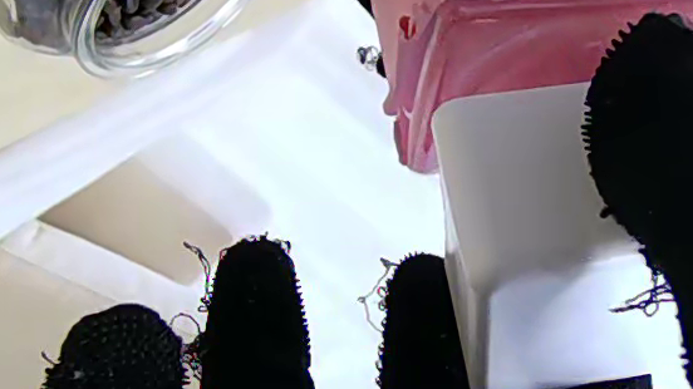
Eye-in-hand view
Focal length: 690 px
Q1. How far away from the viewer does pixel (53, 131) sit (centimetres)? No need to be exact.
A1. Pixel (53, 131) sits about 61 centimetres away.

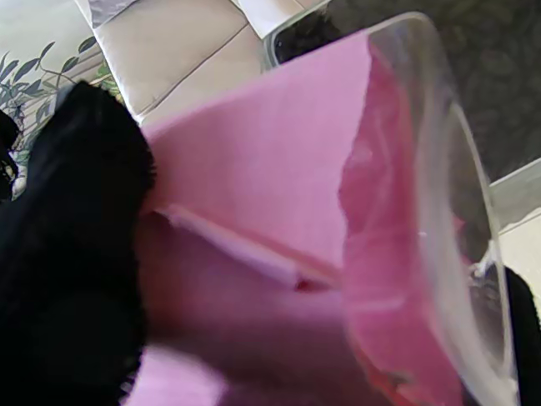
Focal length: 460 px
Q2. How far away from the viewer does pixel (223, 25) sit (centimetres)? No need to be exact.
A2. Pixel (223, 25) sits about 67 centimetres away.

